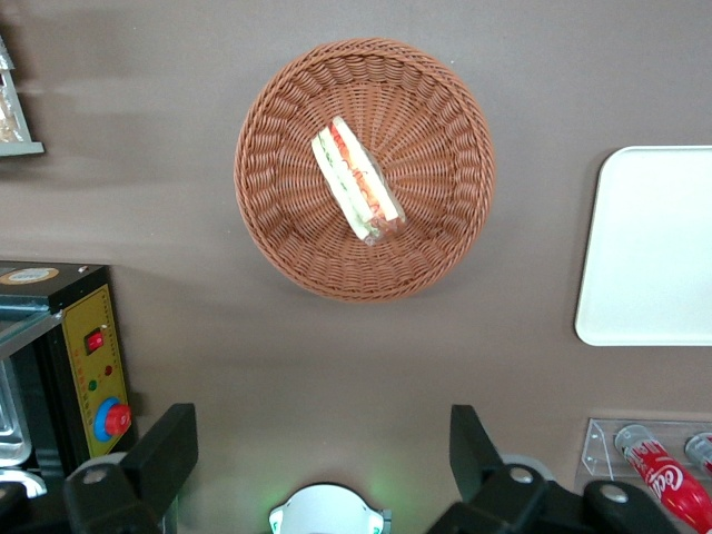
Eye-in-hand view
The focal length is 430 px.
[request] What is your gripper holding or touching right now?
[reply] The gripper's jaws are open and not holding anything.
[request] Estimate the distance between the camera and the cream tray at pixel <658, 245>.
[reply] That's 556 mm.
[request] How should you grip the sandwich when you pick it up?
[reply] Gently, without squashing it.
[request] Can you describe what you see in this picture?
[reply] A wrapped sandwich sits in a round woven basket on a grey surface, with a white tray to the right, red Coca-Cola bottles at the lower right, a black and yellow appliance at the left, and black gripper parts along the bottom.
